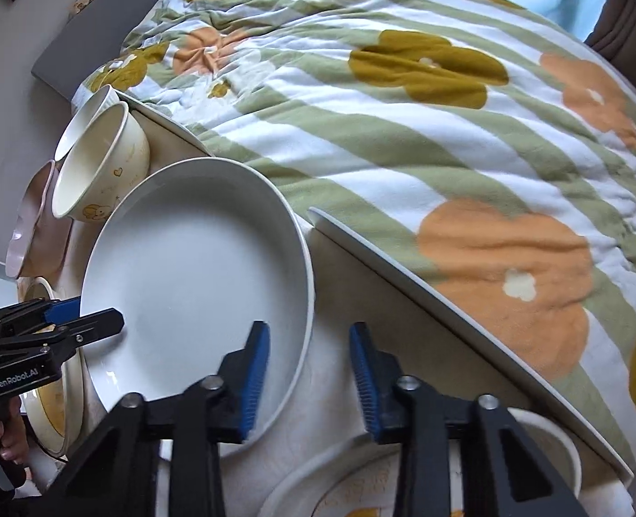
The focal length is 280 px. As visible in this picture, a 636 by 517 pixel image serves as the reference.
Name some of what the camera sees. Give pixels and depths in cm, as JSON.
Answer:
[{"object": "soft striped blanket", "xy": [442, 134], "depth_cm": 31.4}]

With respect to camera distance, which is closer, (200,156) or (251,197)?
(251,197)

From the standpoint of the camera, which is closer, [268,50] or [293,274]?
[293,274]

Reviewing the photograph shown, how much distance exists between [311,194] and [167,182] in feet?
0.695

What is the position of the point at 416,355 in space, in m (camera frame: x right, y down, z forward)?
(0.045, 0.044, 0.114)

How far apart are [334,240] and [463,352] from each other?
0.269ft

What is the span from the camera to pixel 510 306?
24.8cm

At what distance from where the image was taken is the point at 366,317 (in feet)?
0.411

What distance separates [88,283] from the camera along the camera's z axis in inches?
5.67

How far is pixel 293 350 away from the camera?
0.115 m

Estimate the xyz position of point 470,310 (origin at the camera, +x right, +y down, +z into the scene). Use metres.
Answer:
(0.164, 0.055, 0.260)

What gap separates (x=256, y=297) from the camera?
0.137 m

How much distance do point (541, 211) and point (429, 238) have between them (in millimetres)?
173

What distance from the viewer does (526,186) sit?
11.03 inches

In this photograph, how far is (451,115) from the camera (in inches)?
12.65

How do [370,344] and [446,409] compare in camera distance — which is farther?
[370,344]

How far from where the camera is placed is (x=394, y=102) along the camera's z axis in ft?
1.175

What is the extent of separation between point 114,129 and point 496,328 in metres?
0.429
